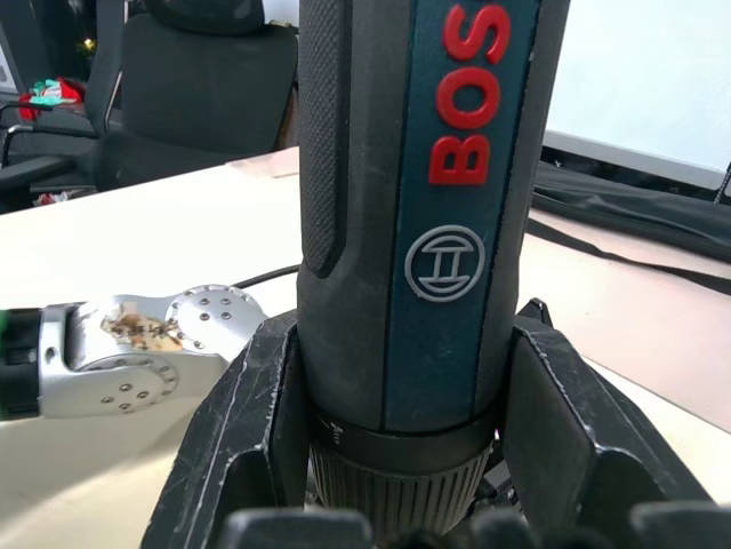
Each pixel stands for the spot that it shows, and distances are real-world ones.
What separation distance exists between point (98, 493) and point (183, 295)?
0.379 feet

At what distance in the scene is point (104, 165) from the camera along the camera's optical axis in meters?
1.11

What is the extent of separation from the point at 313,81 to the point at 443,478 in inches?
2.65

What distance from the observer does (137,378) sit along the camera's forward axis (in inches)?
9.23

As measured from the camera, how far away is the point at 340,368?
0.07 metres

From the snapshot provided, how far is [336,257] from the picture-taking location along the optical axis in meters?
0.07

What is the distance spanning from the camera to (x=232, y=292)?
0.28 m

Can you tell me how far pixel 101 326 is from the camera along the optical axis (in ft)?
0.78

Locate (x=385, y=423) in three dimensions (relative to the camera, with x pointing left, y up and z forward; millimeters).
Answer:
(-3, -25, 73)

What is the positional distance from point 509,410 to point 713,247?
0.54 m

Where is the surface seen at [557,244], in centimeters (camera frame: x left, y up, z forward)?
(-21.5, 2.9, 51.0)

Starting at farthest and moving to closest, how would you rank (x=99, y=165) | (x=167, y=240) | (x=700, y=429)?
(x=99, y=165) → (x=167, y=240) → (x=700, y=429)

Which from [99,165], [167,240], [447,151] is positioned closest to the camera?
[447,151]

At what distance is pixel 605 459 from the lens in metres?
0.06

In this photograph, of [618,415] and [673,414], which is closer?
[618,415]

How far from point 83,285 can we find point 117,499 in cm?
23.1

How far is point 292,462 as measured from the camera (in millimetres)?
65

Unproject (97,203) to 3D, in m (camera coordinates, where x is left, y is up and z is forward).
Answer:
(0.336, 0.083, 0.559)

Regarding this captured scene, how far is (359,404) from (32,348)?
0.712ft

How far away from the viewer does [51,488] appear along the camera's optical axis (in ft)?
0.80

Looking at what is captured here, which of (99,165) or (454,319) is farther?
(99,165)

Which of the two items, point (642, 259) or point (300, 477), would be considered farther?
point (642, 259)
